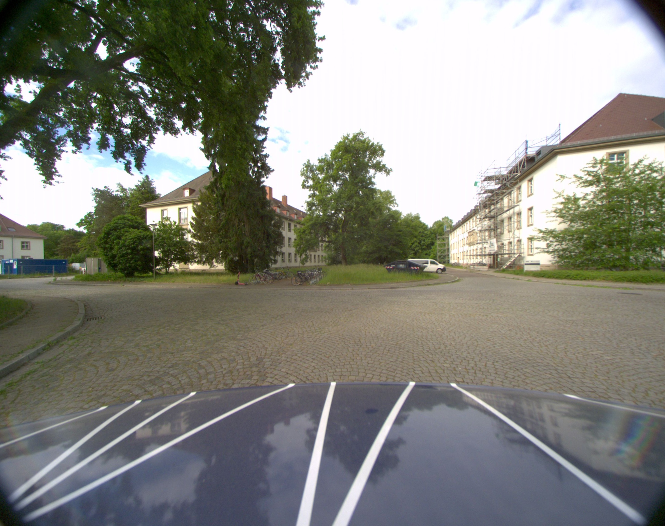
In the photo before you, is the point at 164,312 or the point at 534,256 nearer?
the point at 164,312

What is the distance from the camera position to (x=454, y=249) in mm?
77910

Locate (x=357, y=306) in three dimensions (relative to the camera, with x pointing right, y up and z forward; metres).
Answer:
(0.86, -1.50, 8.56)

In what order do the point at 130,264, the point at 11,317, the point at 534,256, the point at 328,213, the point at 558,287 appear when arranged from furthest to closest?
the point at 328,213
the point at 534,256
the point at 130,264
the point at 558,287
the point at 11,317

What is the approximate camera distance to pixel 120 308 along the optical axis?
971cm

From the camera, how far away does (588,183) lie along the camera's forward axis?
17701 millimetres

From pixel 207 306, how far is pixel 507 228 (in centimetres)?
4029

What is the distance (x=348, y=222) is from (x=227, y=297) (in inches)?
1165

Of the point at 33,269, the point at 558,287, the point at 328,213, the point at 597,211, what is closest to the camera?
the point at 558,287

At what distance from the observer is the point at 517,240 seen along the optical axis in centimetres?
3136

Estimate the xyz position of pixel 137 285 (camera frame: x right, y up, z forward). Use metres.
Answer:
(-17.36, -1.71, 20.60)

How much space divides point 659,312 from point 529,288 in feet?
19.6

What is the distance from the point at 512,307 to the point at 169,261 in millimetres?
33129

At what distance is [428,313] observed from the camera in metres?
7.14

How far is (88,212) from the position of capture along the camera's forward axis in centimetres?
7492

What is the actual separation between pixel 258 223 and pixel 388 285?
48.7ft

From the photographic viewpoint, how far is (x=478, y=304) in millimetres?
8367

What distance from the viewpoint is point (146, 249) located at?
2359cm

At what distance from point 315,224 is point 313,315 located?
31.3 m

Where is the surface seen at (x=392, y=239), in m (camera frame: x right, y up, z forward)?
(12.09, 5.39, 48.42)

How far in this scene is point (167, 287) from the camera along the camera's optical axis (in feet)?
60.9

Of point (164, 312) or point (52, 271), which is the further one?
point (52, 271)

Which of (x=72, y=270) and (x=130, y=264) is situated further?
(x=72, y=270)
